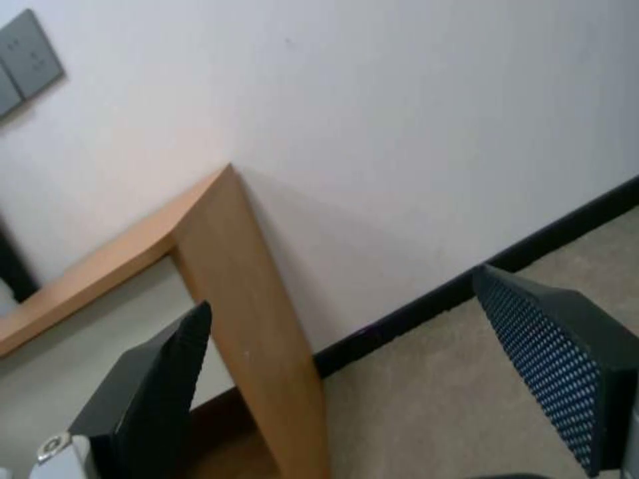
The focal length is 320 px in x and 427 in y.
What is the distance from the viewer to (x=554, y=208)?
711mm

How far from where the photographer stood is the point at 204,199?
1.485ft

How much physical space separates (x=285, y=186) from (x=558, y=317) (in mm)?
606

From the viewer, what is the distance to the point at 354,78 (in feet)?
2.021

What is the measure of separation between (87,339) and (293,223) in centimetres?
39.9

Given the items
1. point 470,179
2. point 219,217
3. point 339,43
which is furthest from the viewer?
point 470,179

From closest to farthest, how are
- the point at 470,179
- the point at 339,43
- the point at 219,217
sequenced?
the point at 219,217 < the point at 339,43 < the point at 470,179

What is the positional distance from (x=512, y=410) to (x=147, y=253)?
23.13 inches

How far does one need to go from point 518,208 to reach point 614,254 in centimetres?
19.7

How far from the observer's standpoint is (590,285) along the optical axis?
2.105 ft

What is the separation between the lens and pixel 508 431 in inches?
20.88

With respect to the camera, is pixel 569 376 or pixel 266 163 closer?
pixel 569 376

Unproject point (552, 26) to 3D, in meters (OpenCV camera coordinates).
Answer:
(0.439, -0.306, 0.607)

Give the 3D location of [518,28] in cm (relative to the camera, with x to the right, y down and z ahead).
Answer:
(37.2, -30.3, 60.5)

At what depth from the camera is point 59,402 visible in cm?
39.3

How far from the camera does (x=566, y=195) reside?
0.705 m

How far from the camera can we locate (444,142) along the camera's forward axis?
657mm

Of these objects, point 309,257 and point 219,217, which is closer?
point 219,217

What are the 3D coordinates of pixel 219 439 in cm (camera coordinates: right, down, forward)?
(-20.9, 30.6, 66.7)

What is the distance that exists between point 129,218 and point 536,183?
0.862 metres

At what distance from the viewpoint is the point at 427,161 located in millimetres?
667

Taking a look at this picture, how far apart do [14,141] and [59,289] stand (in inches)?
13.22
